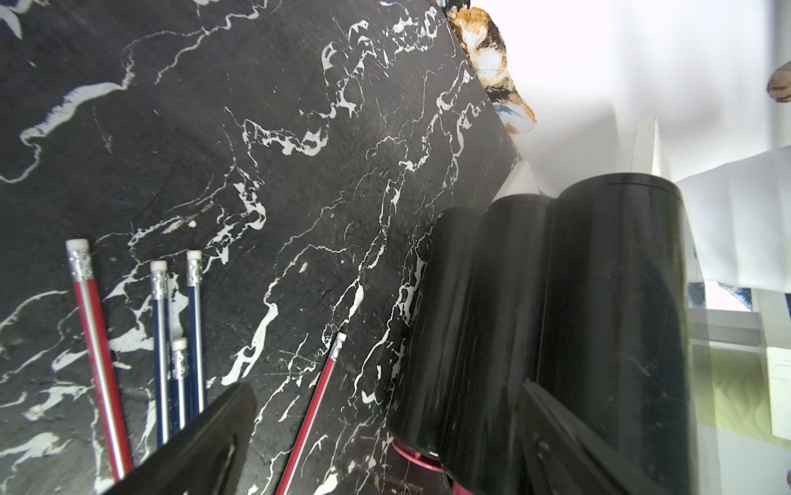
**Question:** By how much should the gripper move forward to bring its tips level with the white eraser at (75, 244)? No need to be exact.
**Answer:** The white eraser at (75, 244): 2in.

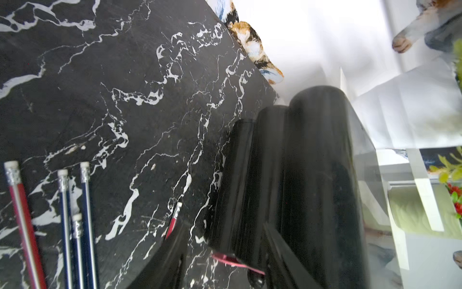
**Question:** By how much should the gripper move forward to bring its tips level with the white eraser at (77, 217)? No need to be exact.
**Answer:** The white eraser at (77, 217): 2in.

